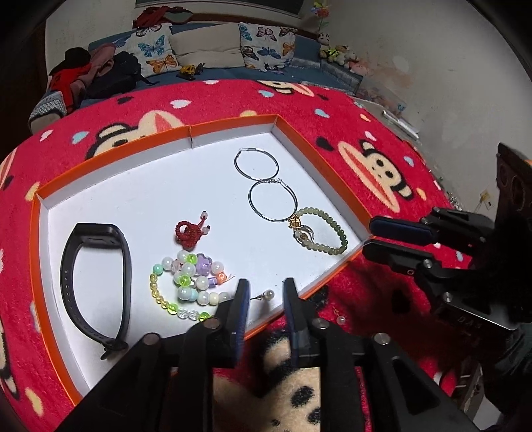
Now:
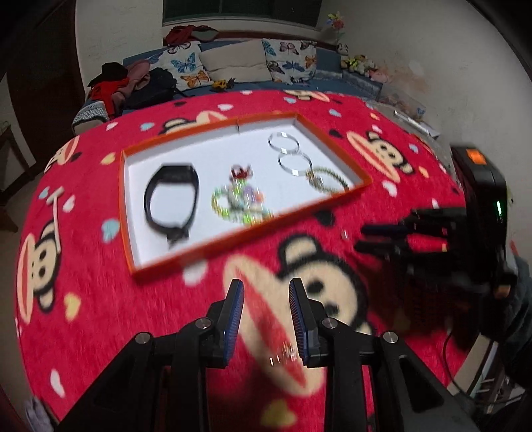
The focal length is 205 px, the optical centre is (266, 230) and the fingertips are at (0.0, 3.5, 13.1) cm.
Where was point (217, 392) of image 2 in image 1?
out of view
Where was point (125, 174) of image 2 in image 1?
[41, 226]
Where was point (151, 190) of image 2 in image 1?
[71, 259]
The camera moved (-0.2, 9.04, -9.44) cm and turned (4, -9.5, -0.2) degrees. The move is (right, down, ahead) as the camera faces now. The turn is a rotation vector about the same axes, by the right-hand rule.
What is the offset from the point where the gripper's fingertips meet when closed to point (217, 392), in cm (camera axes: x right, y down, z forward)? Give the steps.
Same point in image 1: out of view, so can't triangulate
Estimated depth ≈ 14.0 cm
Right of the camera ≈ -4.4 cm
Down from the camera ≈ 14.9 cm
Offset = (right, down, depth) - fingertips = (-4.4, 14.9, 14.0) - (0.0, 3.5, 13.1) = (-4.4, 11.4, 0.9) cm
Would closing now pinch that exact spot? no
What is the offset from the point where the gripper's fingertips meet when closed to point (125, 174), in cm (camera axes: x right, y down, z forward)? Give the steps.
Same point in image 1: (41, 226)
Lens distortion: too large to triangulate
Estimated depth ≈ 24.2 cm
Right of the camera ≈ -20.7 cm
Down from the camera ≈ -8.2 cm
Offset = (right, down, depth) - fingertips = (-20.7, -8.2, 24.2) - (0.0, 3.5, 13.1) = (-20.7, -11.7, 11.1) cm
Would closing now pinch that exact spot? no
